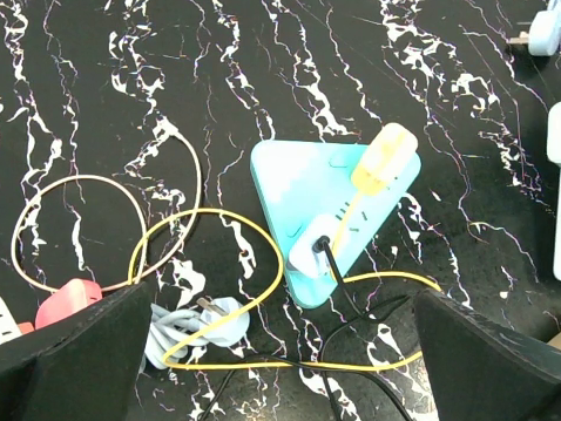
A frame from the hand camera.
If the photo were rotated 90 degrees counterclockwise, would the yellow plug at <390, 151> appear above or below the pink plug at <78, 294>?
Above.

A curtain is lowered over the photo from its top edge. Which of the yellow plug at <390, 151> or the pink plug at <78, 294> gets covered first?
The yellow plug.

If a person described the pink plug at <78, 294> as being to the left of the yellow plug at <390, 151> here, did they get it right?
Yes.

